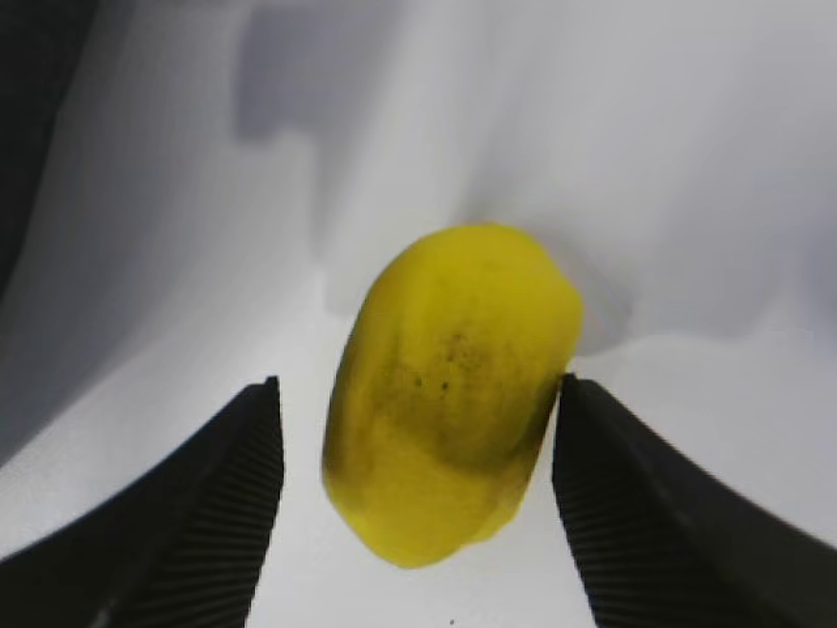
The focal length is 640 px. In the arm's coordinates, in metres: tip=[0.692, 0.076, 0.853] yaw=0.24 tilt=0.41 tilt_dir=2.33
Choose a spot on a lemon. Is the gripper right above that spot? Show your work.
Lemon: at (453, 393)
Where the gripper would land: (415, 424)
Offset right in the picture ~ 0.008 m
Offset up in the picture ~ 0.007 m
Picture right, in the arm's axes = (cos(yaw), sin(yaw)) = (cos(0.24), sin(0.24)) = (0.971, 0.238)
Picture up, in the arm's axes = (-sin(yaw), cos(yaw)) = (-0.238, 0.971)
Move = offset right * picture right + offset up * picture up = 0.008 * (0.971, 0.238) + 0.007 * (-0.238, 0.971) = (0.006, 0.009) m
Goal = tip + move = (0.692, 0.076) + (0.006, 0.009) = (0.698, 0.085) m
Length of the move = sqrt(0.006**2 + 0.009**2) = 0.011 m
Lined up (within 0.02 m)? 0.011 < 0.02, so yes
